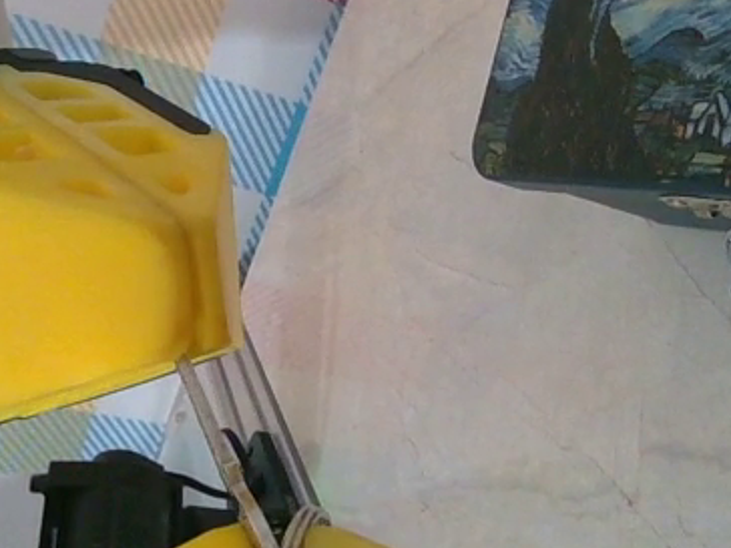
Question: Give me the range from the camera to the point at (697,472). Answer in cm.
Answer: Roughly 25.2 centimeters

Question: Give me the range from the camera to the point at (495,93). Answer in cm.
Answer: Roughly 25.7 centimeters

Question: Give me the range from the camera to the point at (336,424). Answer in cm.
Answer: Roughly 46.4 centimeters

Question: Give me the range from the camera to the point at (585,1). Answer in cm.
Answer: Roughly 22.6 centimeters

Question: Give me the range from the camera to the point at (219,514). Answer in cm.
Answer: Roughly 45.2 centimeters

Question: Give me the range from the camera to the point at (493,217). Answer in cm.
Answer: Roughly 37.5 centimeters

